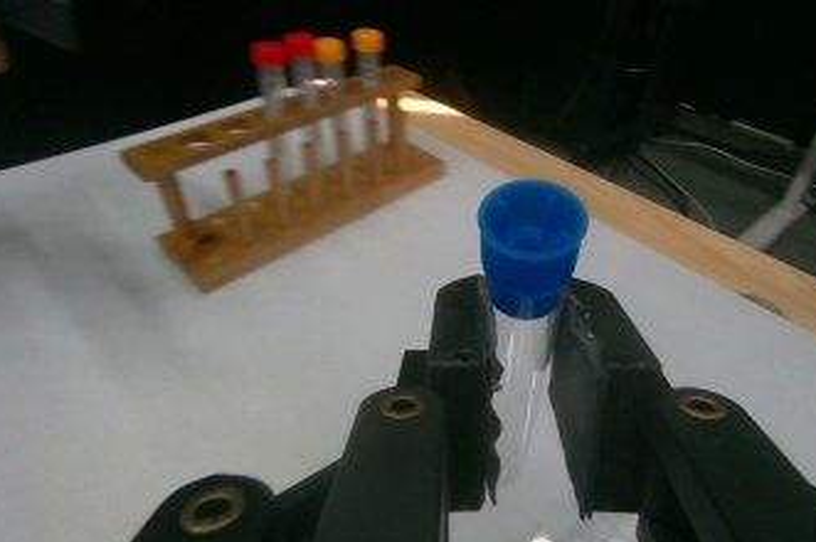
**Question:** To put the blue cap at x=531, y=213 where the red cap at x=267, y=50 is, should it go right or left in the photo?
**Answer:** left

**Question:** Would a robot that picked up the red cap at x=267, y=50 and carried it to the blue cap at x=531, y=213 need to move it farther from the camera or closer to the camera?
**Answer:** closer

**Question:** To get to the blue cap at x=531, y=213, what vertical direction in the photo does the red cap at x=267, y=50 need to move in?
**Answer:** down

